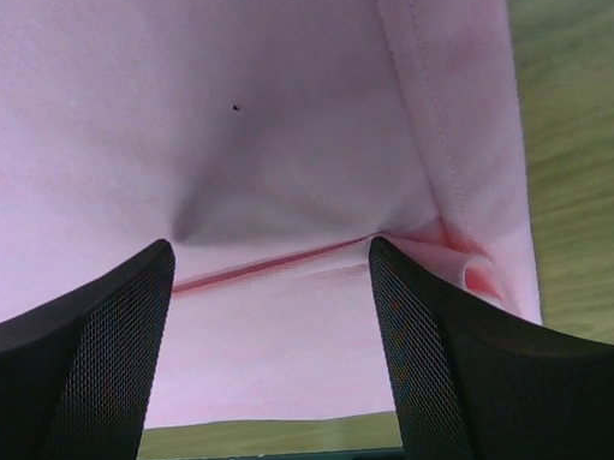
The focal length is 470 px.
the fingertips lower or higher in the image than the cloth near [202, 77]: lower
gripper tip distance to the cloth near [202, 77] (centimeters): 6.1
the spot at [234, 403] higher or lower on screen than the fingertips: lower
